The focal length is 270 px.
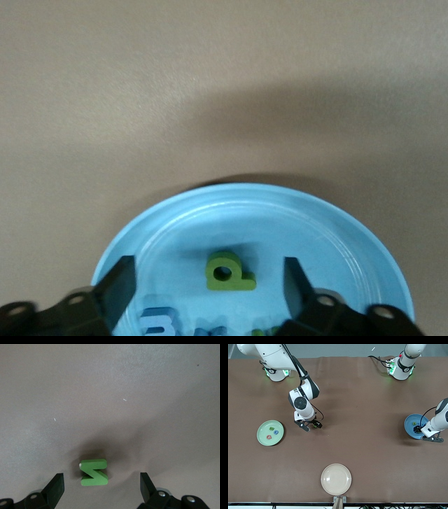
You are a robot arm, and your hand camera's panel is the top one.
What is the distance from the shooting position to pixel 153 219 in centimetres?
16.5

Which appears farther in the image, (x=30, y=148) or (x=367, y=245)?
(x=30, y=148)

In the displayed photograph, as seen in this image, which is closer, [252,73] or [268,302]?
[252,73]

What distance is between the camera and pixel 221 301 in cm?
18.8

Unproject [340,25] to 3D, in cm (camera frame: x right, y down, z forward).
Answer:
(6.3, -8.0, 14.8)

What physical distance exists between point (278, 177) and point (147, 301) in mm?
128

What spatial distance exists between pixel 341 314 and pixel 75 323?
0.09 metres

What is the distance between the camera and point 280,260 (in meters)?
0.18

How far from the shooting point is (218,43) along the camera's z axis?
15.5cm

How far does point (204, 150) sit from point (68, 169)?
0.09 meters

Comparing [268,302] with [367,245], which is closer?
[367,245]

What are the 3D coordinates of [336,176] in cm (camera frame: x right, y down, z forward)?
(6.8, 0.3, 16.7)

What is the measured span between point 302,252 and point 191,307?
3.44 inches

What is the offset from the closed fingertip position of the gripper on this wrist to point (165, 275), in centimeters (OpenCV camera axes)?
(-3.2, 0.9, 2.2)

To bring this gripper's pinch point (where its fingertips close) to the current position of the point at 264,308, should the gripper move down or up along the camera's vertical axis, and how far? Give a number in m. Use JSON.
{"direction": "down", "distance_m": 0.033}

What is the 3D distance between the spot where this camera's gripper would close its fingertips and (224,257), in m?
0.01

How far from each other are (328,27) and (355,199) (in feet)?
0.34

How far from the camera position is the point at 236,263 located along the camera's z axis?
171mm

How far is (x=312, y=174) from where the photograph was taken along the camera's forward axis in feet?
0.55

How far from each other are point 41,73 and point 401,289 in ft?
0.82

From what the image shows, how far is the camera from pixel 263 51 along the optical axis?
15.4 cm

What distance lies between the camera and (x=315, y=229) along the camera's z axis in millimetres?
168

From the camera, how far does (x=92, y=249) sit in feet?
0.63

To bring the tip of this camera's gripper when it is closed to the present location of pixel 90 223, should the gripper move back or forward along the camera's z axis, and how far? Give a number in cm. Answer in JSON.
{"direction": "forward", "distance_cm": 2.3}

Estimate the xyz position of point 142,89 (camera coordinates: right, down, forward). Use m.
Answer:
(-0.051, -0.050, 0.164)
